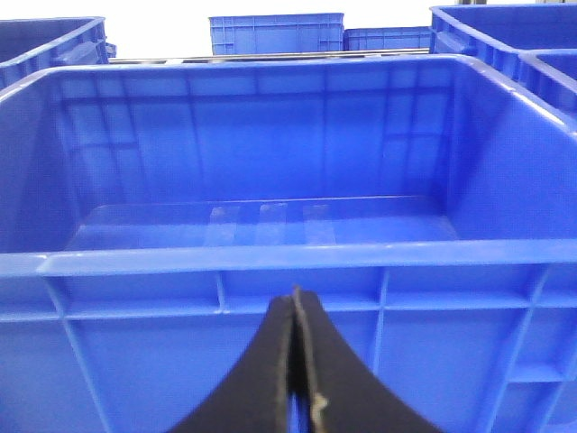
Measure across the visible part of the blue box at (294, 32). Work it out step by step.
Physical span ≈ 42.0 cm
Endpoints: (211, 36), (342, 31)
Span in pixels = √((342 - 211)² + (36 - 31)²) = 131 px
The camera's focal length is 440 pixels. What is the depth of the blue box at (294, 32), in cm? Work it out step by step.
Distance = focal length × physical span / span in pixels = 440 × 42.0 / 131 = 141.1 cm
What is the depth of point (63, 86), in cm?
44.5
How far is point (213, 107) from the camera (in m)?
0.457
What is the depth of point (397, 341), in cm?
20.4
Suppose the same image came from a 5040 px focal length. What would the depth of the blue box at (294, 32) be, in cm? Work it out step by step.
Distance = focal length × physical span / span in pixels = 5040 × 42.0 / 131 = 1615.9 cm
